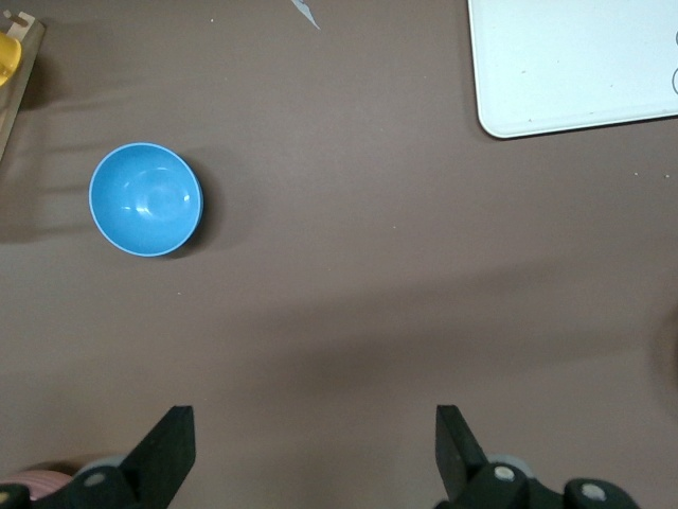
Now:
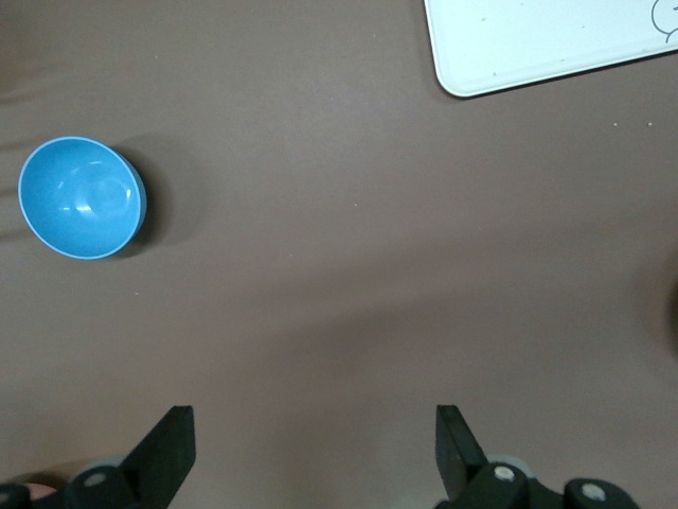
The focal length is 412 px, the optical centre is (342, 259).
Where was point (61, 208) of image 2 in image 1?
[124, 207]
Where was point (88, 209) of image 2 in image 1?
[147, 210]
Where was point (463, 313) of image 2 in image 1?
[486, 336]
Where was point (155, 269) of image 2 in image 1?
[200, 272]
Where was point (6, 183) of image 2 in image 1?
[77, 180]
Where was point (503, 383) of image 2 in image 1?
[519, 407]
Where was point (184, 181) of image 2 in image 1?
[238, 192]
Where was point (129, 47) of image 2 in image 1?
[203, 68]
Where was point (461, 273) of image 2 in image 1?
[487, 298]
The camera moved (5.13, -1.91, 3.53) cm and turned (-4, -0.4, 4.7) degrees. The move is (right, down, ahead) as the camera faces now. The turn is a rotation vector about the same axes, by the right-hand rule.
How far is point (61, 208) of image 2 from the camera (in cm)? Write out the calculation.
Match in image 1: (124, 207)
Lens distortion: small
With the camera's turn undone = (124, 207) rotated by (4, 0.4, -4.7) degrees = (121, 196)
Parallax in x = 121 − 61 = 60 px
Pixels from centre = 121 − 342 = -221 px
Depth = (focal length × move right − pixels from centre × move ahead) ÷ parallax = (412 × 5.13 − (-221) × 3.53) ÷ 60 = (2113.56 − (-780.13)) ÷ 60 = 2893.69 ÷ 60 = 48.2 cm
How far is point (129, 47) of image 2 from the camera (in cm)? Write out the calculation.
Match in image 1: (203, 68)
Lens distortion: small
With the camera's turn undone = (203, 68) rotated by (4, 0.4, -4.7) degrees = (185, 45)
Parallax in x = 185 − 129 = 56 px
Pixels from centre = 185 − 342 = -157 px
Depth = (focal length × move right − pixels from centre × move ahead) ÷ parallax = (412 × 5.13 − (-157) × 3.53) ÷ 56 = (2113.56 − (-554.21)) ÷ 56 = 2667.77 ÷ 56 = 47.6 cm
